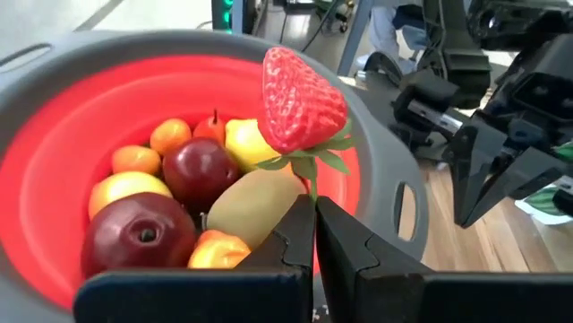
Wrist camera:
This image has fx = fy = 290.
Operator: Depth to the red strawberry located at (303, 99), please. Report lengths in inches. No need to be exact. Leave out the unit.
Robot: 4
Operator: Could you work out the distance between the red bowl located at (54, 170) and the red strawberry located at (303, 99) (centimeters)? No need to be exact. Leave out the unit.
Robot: 14
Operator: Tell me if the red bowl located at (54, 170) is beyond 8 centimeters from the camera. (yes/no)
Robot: yes
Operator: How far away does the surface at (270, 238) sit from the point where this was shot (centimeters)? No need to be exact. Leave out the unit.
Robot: 7
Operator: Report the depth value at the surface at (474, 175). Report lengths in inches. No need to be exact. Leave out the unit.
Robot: 9
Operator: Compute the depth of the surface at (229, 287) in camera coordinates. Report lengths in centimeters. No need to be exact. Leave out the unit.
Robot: 3
